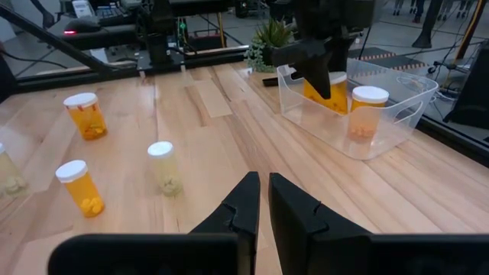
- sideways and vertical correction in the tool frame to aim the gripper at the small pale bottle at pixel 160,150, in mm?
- left: 101 millimeters; down: 51 millimeters
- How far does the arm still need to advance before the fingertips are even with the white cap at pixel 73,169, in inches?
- 4.9 inches
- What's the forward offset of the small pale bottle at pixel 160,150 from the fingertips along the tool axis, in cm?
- 15.3 centimeters
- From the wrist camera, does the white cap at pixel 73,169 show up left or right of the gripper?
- left
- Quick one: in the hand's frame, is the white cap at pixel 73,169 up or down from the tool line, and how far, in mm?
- down: 60 millimeters
